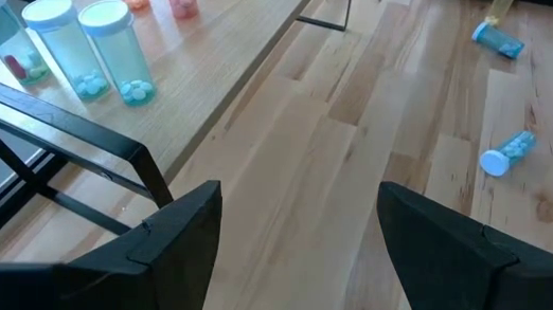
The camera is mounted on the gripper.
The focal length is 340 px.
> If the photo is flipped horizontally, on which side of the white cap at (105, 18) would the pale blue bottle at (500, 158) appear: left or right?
Left.
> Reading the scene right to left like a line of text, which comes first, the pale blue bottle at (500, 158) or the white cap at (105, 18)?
The pale blue bottle.
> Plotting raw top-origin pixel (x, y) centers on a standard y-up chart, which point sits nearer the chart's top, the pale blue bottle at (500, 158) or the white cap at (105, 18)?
The pale blue bottle.
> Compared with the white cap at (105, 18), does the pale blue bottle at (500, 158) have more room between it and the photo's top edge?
Yes.
